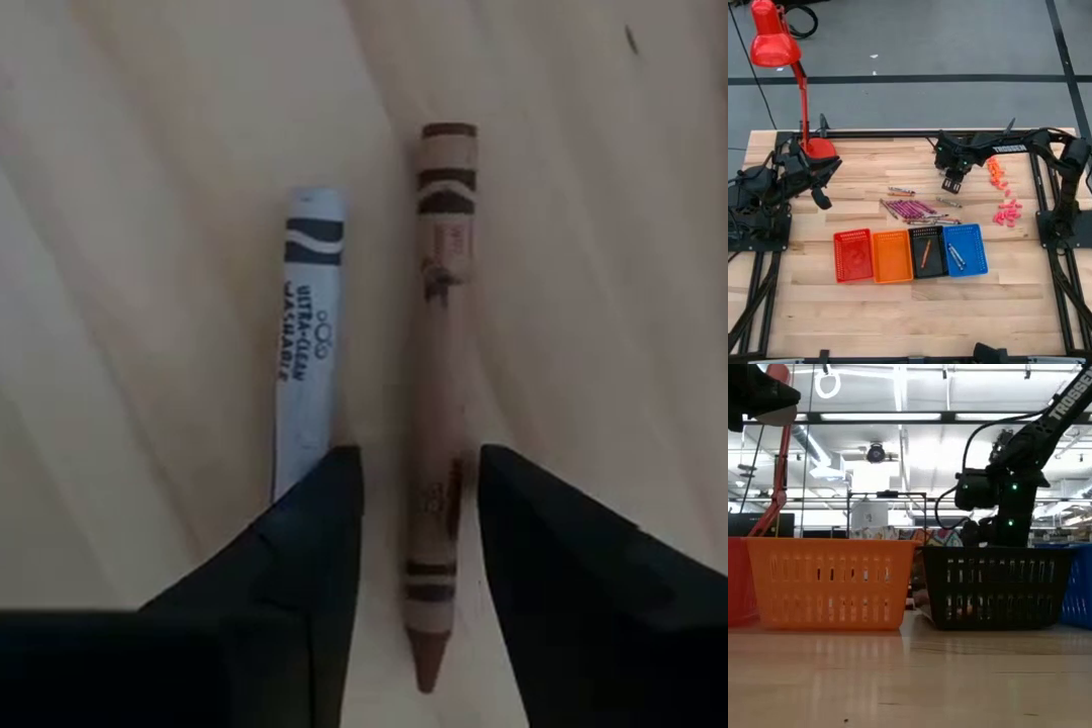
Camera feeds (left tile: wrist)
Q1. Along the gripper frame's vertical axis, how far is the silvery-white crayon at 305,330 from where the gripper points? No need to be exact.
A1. 3 cm up.

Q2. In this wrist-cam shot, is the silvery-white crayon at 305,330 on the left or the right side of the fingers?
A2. Left.

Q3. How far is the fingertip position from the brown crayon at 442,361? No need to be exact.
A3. Approx. 2 cm.

